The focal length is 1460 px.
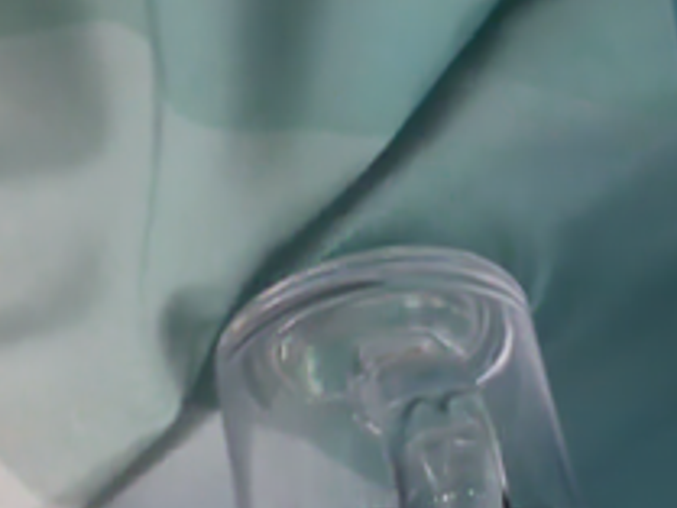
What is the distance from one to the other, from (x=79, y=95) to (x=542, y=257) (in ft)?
0.369

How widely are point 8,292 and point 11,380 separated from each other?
2.4 centimetres

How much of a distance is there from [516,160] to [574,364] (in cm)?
7.1

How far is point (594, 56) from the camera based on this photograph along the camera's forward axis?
299 millimetres

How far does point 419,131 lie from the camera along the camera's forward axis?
313 mm

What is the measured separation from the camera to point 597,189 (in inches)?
12.84

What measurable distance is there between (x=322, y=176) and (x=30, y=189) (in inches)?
2.63

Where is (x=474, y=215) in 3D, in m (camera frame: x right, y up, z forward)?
(0.031, 0.009, 0.331)

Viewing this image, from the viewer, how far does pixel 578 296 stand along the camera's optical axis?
0.351 metres

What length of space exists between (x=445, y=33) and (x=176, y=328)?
3.60 inches

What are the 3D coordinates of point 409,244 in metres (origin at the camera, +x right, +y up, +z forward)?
(0.016, 0.002, 0.337)

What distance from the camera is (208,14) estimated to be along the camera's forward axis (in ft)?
0.894

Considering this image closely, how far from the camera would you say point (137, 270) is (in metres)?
0.327

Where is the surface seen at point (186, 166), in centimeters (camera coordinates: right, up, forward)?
(-2.9, 1.7, 28.9)

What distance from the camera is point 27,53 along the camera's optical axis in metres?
0.293

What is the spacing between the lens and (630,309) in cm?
35.4

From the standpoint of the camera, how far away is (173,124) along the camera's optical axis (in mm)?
284
